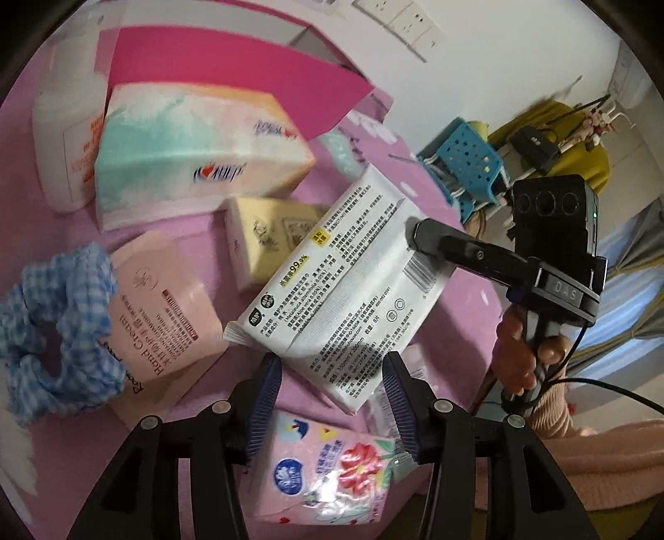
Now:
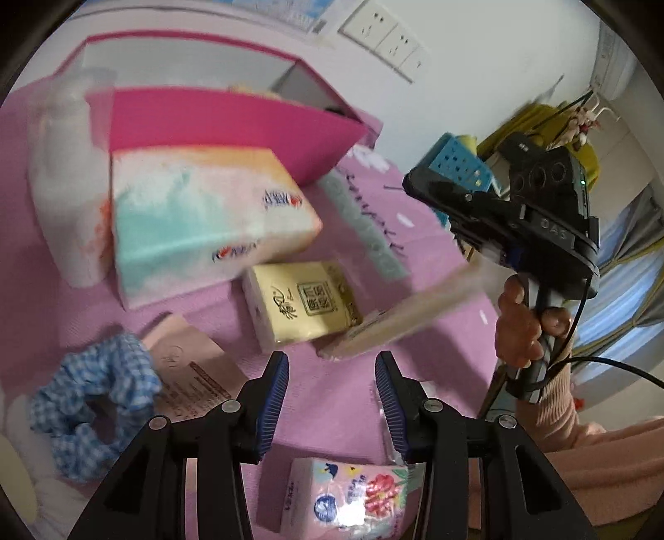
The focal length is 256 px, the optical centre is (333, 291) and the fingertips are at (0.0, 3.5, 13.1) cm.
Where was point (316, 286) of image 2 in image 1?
[304, 223]
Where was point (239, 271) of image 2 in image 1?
[222, 201]
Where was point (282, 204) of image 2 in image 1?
[274, 134]
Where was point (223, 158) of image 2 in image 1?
[221, 92]
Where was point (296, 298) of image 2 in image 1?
[279, 231]
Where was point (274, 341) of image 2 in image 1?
[250, 275]
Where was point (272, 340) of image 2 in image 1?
[248, 274]
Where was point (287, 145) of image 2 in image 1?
[289, 93]
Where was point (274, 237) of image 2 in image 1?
[261, 163]
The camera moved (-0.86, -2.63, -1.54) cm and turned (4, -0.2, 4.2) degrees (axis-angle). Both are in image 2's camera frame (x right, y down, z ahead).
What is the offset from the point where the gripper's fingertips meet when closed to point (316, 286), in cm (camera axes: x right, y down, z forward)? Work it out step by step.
In image 1: (304, 223)
Lens distortion: small
With the camera's turn undone = (304, 223) rotated by (-4, 0.2, -4.2) degrees = (301, 244)
Disparity in y = 244 - 286 = -42 px
Pixels from centre = 244 - 291 = -47 px
Depth = (focal length * move down - pixels from centre * move ahead) / disparity = (256 * (-2.63) - (-47) * (-1.54)) / (-42) = (-673.28 - 72.38) / (-42) = -745.66 / (-42) = 17.8 cm
Right of the camera = (x - centre x) * depth / focal length = (316 - 333) * 17.8 / 256 = -1.2 cm
Down from the camera = (y - centre y) * depth / focal length = (286 - 291) * 17.8 / 256 = -0.3 cm
Offset = (right, down, depth) - fingertips = (-1.2, -0.3, 17.8) - (0.0, 3.5, 13.1) = (-1.2, -3.8, 4.7) cm
Between the fingers? no
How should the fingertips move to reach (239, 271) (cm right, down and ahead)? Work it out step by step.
In image 1: (222, 201)
Lens distortion: too large to triangulate
Depth: about 15.0 cm
Right of the camera: about -5.8 cm
Down from the camera: about -1.2 cm
Offset = (right, down, depth) - fingertips = (-5.8, -1.2, 15.0) - (0.0, 3.5, 13.1) = (-5.8, -4.7, 1.9) cm
Between the fingers? no
